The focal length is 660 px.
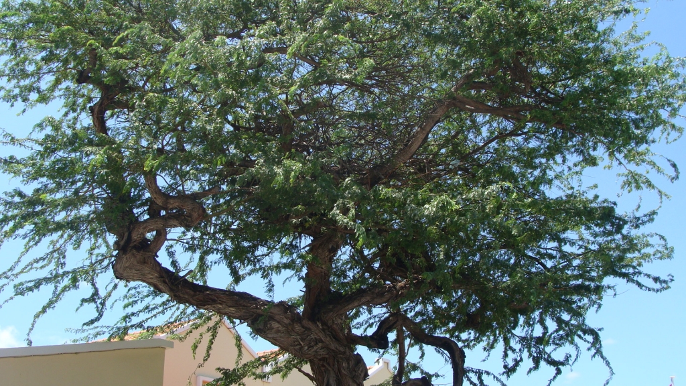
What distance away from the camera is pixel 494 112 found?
33.3ft

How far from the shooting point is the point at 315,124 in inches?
407

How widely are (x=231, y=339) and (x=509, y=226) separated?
905 cm

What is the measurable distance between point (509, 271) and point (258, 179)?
146 inches

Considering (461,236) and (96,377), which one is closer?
(461,236)

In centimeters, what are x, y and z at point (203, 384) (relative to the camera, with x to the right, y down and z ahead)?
(-282, 386, 1337)

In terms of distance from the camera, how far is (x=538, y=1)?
9562 mm

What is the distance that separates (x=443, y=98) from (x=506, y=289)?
2.91 metres

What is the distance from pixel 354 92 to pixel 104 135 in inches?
163

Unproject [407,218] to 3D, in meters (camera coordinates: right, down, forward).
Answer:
(0.85, 0.33, 8.71)

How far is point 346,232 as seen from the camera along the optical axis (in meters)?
9.52

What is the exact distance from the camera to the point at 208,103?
30.2 ft

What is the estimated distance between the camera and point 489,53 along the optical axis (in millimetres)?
9422

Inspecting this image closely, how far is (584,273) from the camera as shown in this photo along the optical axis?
9648 millimetres

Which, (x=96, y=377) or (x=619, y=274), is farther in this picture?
(x=96, y=377)

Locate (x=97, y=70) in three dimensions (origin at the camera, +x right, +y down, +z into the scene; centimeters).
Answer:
(-353, -177, 955)

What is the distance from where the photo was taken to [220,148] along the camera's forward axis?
8.76m

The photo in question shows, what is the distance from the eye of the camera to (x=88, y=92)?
11039mm

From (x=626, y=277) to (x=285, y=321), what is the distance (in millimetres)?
5124

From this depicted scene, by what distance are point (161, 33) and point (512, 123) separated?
588cm
